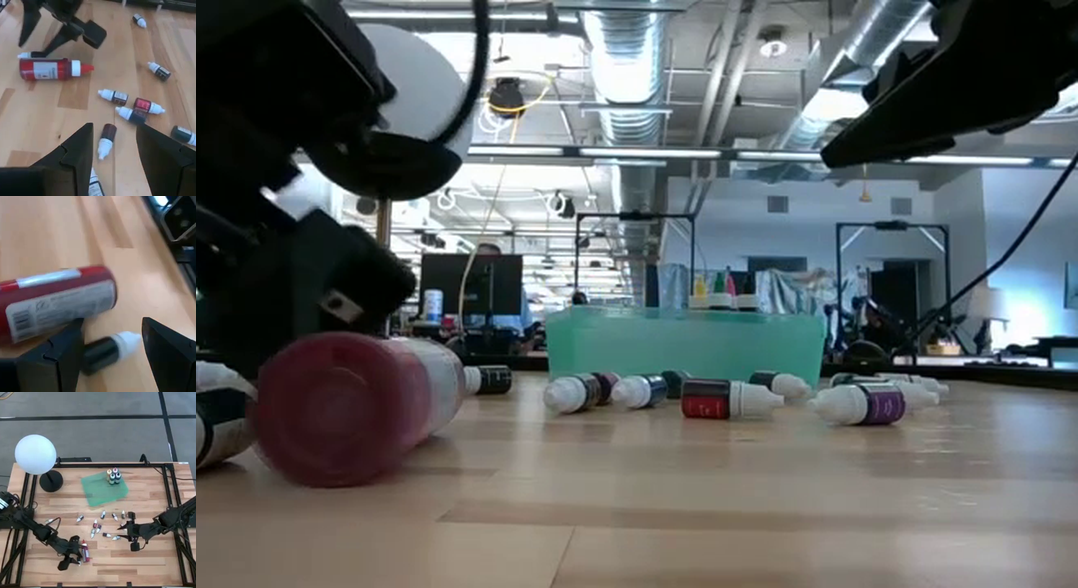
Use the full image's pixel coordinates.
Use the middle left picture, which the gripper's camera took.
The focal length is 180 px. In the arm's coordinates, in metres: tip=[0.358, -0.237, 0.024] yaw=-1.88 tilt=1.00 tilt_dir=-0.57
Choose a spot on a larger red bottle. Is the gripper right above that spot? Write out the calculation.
Larger red bottle: pixel (37, 305)
Where the gripper would land: (106, 333)
Gap right in the image ≈ -0.047 m
Gap up in the image ≈ 0.002 m
Image right, in the arm's axes = (cos(yaw), sin(yaw)) = (cos(-1.88), sin(-1.88)) = (-0.304, -0.953)
Image up, in the arm's axes = (-sin(yaw), cos(yaw)) = (0.953, -0.304)
Move = gap right × image right + gap up × image up = -0.047 × (-0.304, -0.953) + 0.002 × (0.953, -0.304) = (0.016, 0.044) m
New position = tip + move = (0.358, -0.237) + (0.016, 0.044) = (0.374, -0.193) m
Distance to move = √(0.016² + 0.044²) = 0.047 m
Lined up (within 0.02 m)? 0.047 ≥ 0.02, so no
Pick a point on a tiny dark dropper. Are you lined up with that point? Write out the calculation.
Tiny dark dropper: pixel (108, 349)
Where the gripper would land: (106, 333)
Gap right in the image ≈ 0.000 m
Gap up in the image ≈ -0.011 m
Image right, in the arm's axes = (cos(yaw), sin(yaw)) = (cos(-1.88), sin(-1.88)) = (-0.304, -0.953)
Image up, in the arm's axes = (-sin(yaw), cos(yaw)) = (0.953, -0.304)
Move = gap right × image right + gap up × image up = 0.000 × (-0.304, -0.953) + (-0.011) × (0.953, -0.304) = (-0.010, 0.003) m
New position = tip + move = (0.358, -0.237) + (-0.010, 0.003) = (0.348, -0.234) m
Distance to move = √((-0.010)² + 0.003²) = 0.010 m
Lined up (within 0.02 m)? 0.010 < 0.02, so yes
